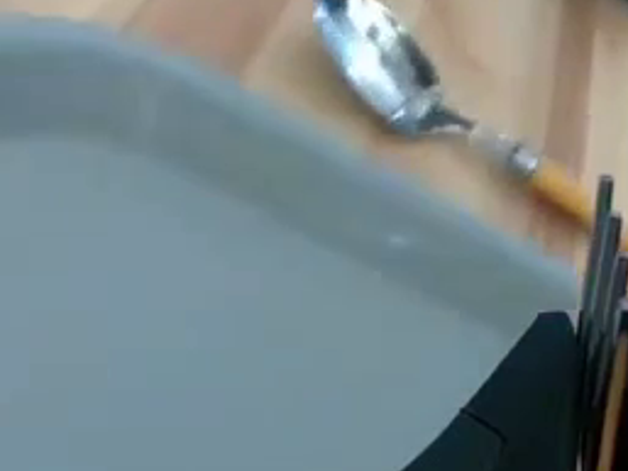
What's the depth to the surface at [455, 47]? [cm]
31.6 centimetres.
Camera-to-surface at [299, 3] range? [cm]
28.9 centimetres.
What distance is there between the surface at [299, 3] and the surface at [189, 115]? [cm]
8.9 centimetres.
how far apart the surface at [494, 23] and the surface at [147, 467]
[cm]
24.0 centimetres.
Could you figure out which of the surface at [177, 467] and the surface at [189, 115] is farther away?
The surface at [189, 115].
